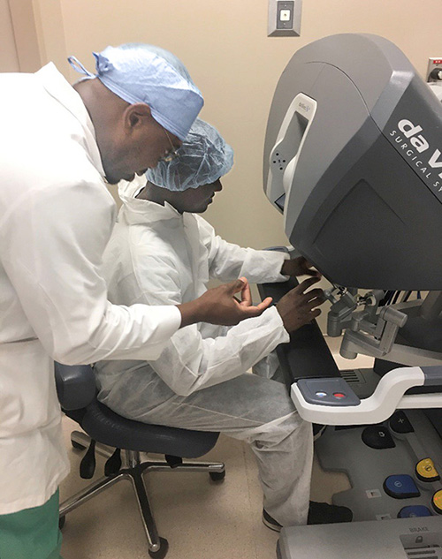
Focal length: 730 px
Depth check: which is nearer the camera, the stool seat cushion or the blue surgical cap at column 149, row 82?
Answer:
The blue surgical cap
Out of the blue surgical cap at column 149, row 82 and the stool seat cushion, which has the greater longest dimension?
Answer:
The stool seat cushion
